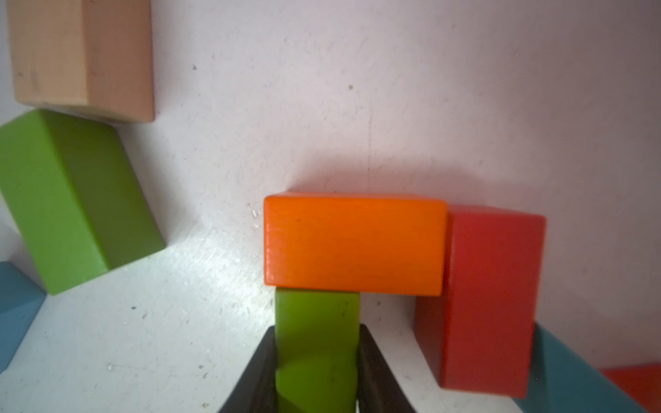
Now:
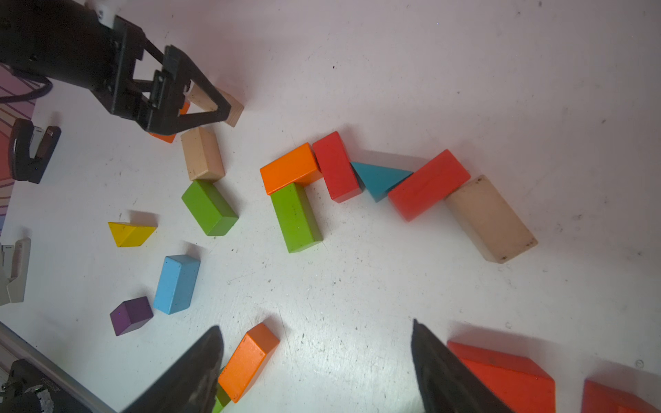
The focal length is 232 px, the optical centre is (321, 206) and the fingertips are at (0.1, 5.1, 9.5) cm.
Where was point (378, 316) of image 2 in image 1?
out of view
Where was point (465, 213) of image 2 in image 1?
out of view
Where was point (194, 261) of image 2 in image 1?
[32, 290]
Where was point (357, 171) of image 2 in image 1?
[542, 356]
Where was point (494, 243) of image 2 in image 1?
out of view
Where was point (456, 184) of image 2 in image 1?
out of view
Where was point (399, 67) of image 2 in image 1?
out of view
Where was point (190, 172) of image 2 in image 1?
[21, 80]
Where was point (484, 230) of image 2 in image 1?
out of view
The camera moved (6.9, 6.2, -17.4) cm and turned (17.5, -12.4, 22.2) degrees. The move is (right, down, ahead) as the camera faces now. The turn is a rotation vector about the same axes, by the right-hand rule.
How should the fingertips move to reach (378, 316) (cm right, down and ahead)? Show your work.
In image 1: out of view, so can't triangulate
Estimated depth ~ 22.4 cm
Right of the camera ~ 5.6 cm
Down from the camera ~ 10.0 cm
From the fingertips = (right, down, depth) - fingertips = (5.6, 10.0, 22.4) - (0.1, 5.1, 9.5) = (5.5, 4.9, 12.9) cm
Between the fingers? no
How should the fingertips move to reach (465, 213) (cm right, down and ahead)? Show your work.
In image 1: out of view, so can't triangulate
Estimated depth ~ 18.6 cm
Right of the camera ~ 11.7 cm
Down from the camera ~ 0.6 cm
From the fingertips = (right, down, depth) - fingertips = (11.7, 0.6, 18.6) - (0.1, 5.1, 9.5) = (11.6, -4.5, 9.1) cm
Between the fingers? no
